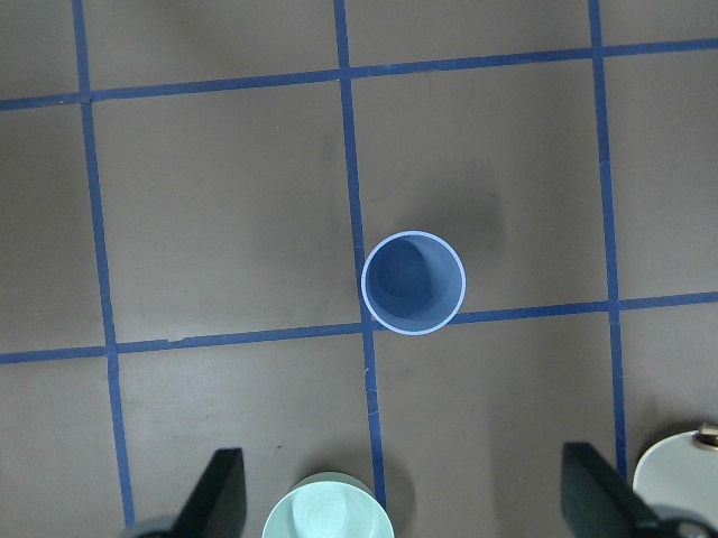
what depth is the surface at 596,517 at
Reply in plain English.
The camera is separated from the surface at 596,517 by 12.3 cm.
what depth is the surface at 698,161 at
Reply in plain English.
The camera is separated from the surface at 698,161 by 48.7 cm.
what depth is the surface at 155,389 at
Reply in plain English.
The camera is separated from the surface at 155,389 by 50.0 cm.
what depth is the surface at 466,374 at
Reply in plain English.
The camera is separated from the surface at 466,374 by 49.9 cm.
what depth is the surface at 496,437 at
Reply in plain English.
The camera is separated from the surface at 496,437 by 50.3 cm.
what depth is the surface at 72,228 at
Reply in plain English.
The camera is separated from the surface at 72,228 by 49.0 cm.
